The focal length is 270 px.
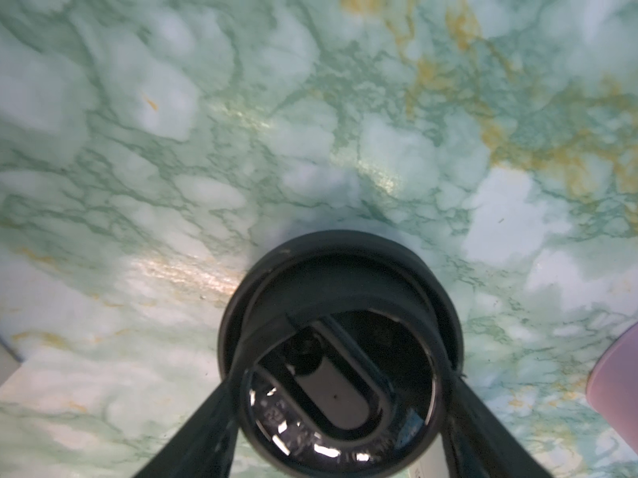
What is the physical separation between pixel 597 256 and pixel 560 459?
0.193 meters

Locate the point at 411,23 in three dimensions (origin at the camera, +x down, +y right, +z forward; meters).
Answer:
(-0.064, 0.030, 0.081)

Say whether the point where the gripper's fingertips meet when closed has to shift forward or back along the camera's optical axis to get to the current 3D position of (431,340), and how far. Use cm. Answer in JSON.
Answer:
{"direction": "back", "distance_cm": 1.9}

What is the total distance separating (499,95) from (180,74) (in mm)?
108

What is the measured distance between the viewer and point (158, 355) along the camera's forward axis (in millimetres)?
133

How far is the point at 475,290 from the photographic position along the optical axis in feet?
0.422

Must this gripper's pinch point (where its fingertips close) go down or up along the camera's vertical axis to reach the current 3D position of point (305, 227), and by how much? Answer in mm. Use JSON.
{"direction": "up", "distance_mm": 53}

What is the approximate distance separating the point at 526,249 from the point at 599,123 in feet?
0.179

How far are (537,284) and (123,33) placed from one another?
0.192 meters

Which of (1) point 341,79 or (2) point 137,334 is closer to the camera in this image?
(1) point 341,79

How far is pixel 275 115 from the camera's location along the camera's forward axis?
3.59 inches

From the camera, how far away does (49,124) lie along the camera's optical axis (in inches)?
3.53

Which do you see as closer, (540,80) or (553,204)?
(540,80)

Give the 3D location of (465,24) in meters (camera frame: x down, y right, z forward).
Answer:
(-0.065, 0.048, 0.082)

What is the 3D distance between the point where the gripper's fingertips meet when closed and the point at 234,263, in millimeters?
59

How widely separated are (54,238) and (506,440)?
0.510ft

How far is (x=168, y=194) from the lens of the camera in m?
0.101

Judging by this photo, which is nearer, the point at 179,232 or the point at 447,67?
the point at 447,67

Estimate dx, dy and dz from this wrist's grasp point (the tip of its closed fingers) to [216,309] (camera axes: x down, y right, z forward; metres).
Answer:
(-0.018, -0.051, 0.029)

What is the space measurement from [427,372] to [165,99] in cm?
11.5

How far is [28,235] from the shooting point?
105 millimetres

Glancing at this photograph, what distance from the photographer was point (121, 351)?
0.429 feet

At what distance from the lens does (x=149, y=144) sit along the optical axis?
0.093m

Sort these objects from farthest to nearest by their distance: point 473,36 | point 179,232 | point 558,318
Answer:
point 558,318 > point 179,232 > point 473,36

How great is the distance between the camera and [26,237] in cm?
10.5

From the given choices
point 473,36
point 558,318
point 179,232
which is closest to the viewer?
point 473,36

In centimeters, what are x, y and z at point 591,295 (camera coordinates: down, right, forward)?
(2.9, 14.8, 13.5)
